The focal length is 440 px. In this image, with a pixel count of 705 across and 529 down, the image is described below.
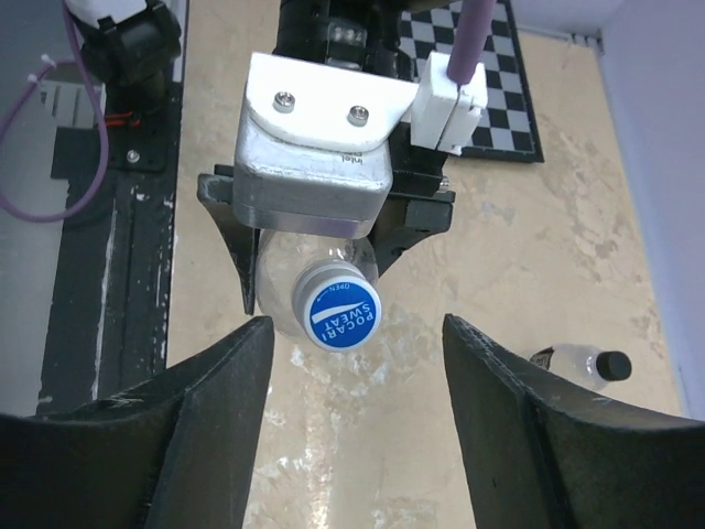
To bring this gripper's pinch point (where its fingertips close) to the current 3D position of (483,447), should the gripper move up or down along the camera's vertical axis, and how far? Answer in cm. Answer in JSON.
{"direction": "down", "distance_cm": 2.3}

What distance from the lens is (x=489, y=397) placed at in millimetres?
94

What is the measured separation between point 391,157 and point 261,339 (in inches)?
2.53

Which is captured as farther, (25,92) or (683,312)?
(683,312)

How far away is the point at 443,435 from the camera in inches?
20.43

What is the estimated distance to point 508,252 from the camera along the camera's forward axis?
0.617m

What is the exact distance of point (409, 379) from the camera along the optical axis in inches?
20.70

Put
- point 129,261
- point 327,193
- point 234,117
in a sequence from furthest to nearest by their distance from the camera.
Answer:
1. point 234,117
2. point 129,261
3. point 327,193

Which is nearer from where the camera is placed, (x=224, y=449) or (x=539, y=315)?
(x=224, y=449)

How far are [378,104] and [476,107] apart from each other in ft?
0.099

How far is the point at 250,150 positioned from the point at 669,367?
74.6 cm

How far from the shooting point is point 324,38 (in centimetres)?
18.0

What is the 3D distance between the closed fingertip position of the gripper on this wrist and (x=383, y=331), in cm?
39.0

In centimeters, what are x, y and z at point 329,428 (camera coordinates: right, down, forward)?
(-3.5, 17.6, 48.5)

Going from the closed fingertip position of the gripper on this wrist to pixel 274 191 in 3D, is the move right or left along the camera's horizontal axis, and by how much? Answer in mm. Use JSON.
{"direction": "left", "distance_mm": 21}

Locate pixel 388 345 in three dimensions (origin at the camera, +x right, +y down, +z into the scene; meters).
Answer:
(0.033, 0.091, 0.531)

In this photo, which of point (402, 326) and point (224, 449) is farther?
point (402, 326)

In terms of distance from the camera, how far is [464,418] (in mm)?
115

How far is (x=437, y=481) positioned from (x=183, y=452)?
0.497 metres

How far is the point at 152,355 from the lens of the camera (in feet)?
1.487

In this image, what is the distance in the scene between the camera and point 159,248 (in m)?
0.486

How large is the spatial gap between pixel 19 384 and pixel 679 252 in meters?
0.879

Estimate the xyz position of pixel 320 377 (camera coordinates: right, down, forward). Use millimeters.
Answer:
(-47, 122, 498)

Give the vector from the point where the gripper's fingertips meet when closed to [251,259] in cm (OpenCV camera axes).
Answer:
(-5.5, -2.4, 7.2)

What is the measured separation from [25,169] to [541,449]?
1.896ft

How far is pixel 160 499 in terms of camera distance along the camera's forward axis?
65 millimetres

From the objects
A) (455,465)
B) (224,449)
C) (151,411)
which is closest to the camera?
(151,411)
